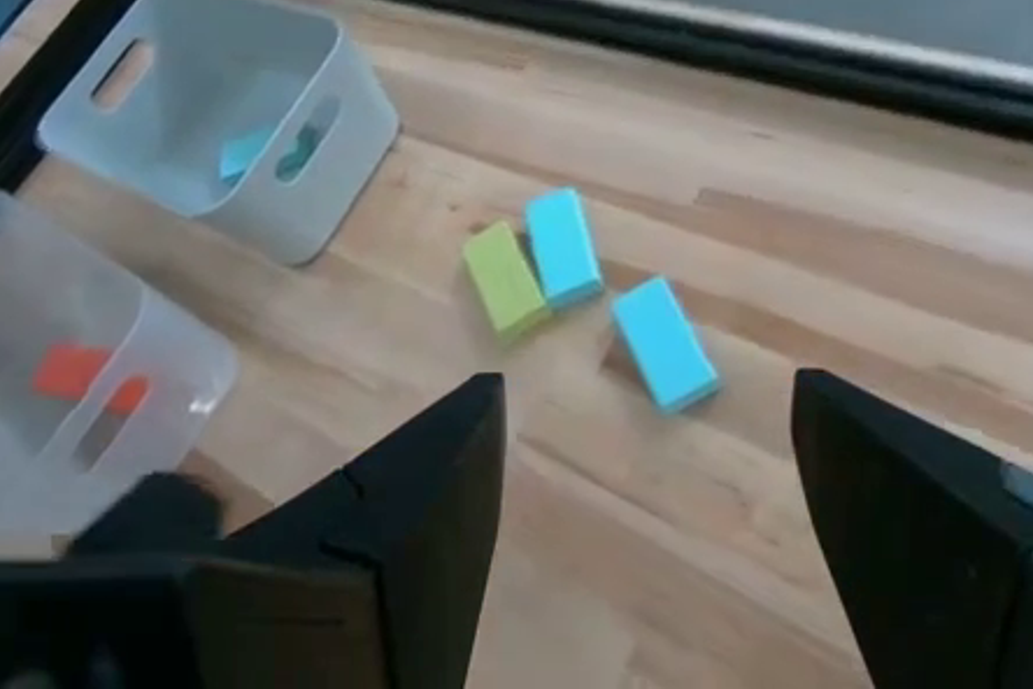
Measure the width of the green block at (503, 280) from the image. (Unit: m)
I'd say 0.032 metres.
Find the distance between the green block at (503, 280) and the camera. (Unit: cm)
40.0 centimetres or so.
